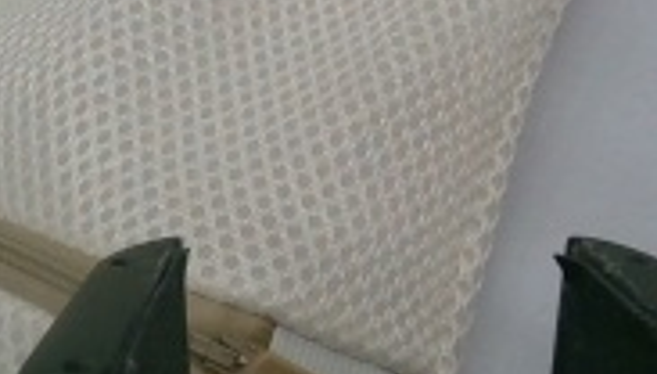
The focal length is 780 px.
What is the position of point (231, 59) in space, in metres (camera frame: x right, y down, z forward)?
(-0.022, -0.028, 0.178)

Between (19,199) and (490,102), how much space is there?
0.104 m

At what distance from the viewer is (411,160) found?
163mm

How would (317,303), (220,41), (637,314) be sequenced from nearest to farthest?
(637,314) < (317,303) < (220,41)

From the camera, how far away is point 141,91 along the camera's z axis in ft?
0.575

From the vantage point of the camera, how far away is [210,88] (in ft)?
0.572

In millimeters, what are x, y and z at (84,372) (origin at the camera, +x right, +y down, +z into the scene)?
(-22, 17, 70)

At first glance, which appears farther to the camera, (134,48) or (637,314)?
(134,48)

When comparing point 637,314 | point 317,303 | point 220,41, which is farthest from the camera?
point 220,41

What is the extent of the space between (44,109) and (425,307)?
0.095 m

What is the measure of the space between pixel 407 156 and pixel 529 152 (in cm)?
3.6

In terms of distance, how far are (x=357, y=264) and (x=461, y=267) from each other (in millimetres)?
22

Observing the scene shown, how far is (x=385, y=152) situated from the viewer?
16.3cm

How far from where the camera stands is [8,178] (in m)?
0.174

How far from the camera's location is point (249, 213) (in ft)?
0.509

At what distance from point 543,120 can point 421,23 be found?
38mm

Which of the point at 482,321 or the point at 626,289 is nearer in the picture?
the point at 626,289

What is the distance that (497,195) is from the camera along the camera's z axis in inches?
6.50

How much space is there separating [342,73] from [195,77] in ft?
0.107

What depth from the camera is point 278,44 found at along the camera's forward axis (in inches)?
7.03

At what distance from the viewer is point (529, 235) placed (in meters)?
0.172

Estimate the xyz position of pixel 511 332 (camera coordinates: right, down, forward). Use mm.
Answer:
(38, 31, 161)

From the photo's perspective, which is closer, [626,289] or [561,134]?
[626,289]
